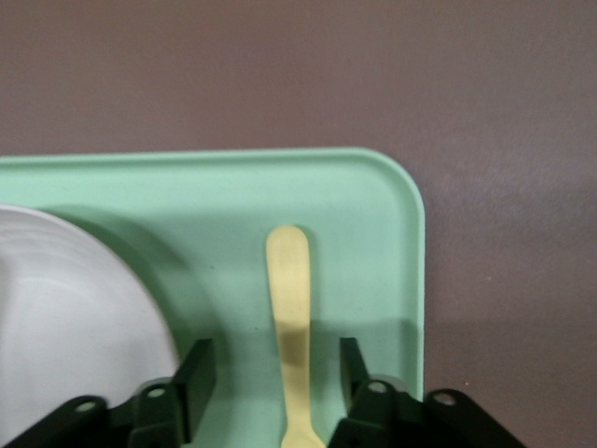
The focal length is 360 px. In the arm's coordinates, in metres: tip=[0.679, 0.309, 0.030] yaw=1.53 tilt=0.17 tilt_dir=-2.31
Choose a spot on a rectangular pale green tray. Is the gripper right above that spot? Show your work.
Rectangular pale green tray: pixel (187, 217)
Spot straight below the gripper: (284, 342)
Error right in the image ≈ -0.053 m
Error up in the image ≈ 0.065 m
Image right, in the arm's axes = (cos(yaw), sin(yaw)) = (cos(1.53), sin(1.53)) = (0.041, 0.999)
Image up, in the arm's axes = (-sin(yaw), cos(yaw)) = (-0.999, 0.041)
Move = error right × image right + error up × image up = -0.053 × (0.041, 0.999) + 0.065 × (-0.999, 0.041) = (-0.067, -0.050) m
Target = tip + move = (0.679, 0.309) + (-0.067, -0.050) = (0.612, 0.259) m
Length of the move = √((-0.067)² + (-0.050)²) = 0.084 m
Lined up (within 0.02 m)? 0.084 ≥ 0.02, so no
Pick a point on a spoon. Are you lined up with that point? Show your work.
Spoon: pixel (286, 246)
Spot straight below the gripper: (284, 342)
Error right in the image ≈ 0.002 m
Error up in the image ≈ 0.048 m
Image right, in the arm's axes = (cos(yaw), sin(yaw)) = (cos(1.53), sin(1.53)) = (0.041, 0.999)
Image up, in the arm's axes = (-sin(yaw), cos(yaw)) = (-0.999, 0.041)
Move = error right × image right + error up × image up = 0.002 × (0.041, 0.999) + 0.048 × (-0.999, 0.041) = (-0.048, 0.004) m
Target = tip + move = (0.679, 0.309) + (-0.048, 0.004) = (0.631, 0.313) m
Length of the move = √((-0.048)² + 0.004²) = 0.048 m
Lined up (within 0.02 m)? 0.048 ≥ 0.02, so no
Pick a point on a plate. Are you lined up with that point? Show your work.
Plate: pixel (84, 330)
Spot straight below the gripper: (284, 342)
Error right in the image ≈ -0.114 m
Error up in the image ≈ 0.002 m
Image right, in the arm's axes = (cos(yaw), sin(yaw)) = (cos(1.53), sin(1.53)) = (0.041, 0.999)
Image up, in the arm's axes = (-sin(yaw), cos(yaw)) = (-0.999, 0.041)
Move = error right × image right + error up × image up = -0.114 × (0.041, 0.999) + 0.002 × (-0.999, 0.041) = (-0.007, -0.114) m
Target = tip + move = (0.679, 0.309) + (-0.007, -0.114) = (0.672, 0.195) m
Length of the move = √((-0.007)² + (-0.114)²) = 0.114 m
Lined up (within 0.02 m)? 0.114 ≥ 0.02, so no
